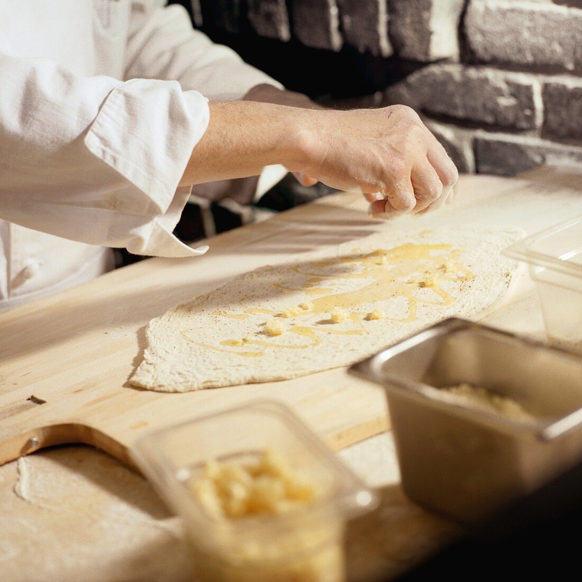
<question>Bigger in real life: the white sleeve cuff or the dark stone brick at (471, 95)? Answer in a sentence.</question>
<answer>The bigger one is the dark stone brick.</answer>
<question>Which one is closer up, the dark stone brick at (471, 95) or the rolled out pizza dough? Answer in a sentence.</question>
<answer>I'd say the rolled out pizza dough.</answer>
<question>What's the z-distance of the white sleeve cuff from the camera in mm? Answer in a sentence.</question>
<answer>Its depth is about 985 mm.</answer>
